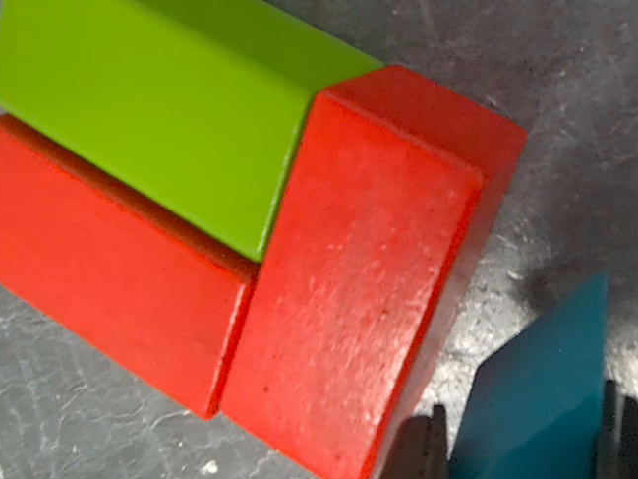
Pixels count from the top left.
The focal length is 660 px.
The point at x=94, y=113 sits 5.0 inches from the camera.
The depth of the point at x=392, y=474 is 3.4 inches.
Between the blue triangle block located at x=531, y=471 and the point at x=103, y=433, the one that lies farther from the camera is the point at x=103, y=433.
